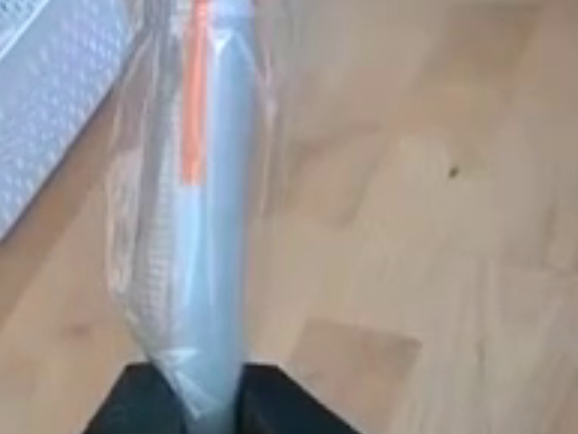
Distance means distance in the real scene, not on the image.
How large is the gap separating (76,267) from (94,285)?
1.7 centimetres

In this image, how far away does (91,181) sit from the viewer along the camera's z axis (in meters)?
0.505

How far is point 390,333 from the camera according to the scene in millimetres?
404

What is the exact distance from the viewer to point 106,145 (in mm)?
522

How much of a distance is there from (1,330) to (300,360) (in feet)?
0.480

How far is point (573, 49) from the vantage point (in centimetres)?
49.7

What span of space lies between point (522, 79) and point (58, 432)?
27.4 cm

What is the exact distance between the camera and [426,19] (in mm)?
536

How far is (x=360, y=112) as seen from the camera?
1.635 ft

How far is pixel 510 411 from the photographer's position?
1.215 feet

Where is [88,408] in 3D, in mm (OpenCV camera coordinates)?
(-86, 82, 406)

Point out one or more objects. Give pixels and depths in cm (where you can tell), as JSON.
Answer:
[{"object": "orange toothbrush", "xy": [199, 40]}, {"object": "handle", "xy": [199, 387], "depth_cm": 9.7}]

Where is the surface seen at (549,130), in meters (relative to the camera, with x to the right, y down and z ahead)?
(0.114, -0.039, 0.464)

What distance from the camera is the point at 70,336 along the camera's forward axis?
43.4 cm
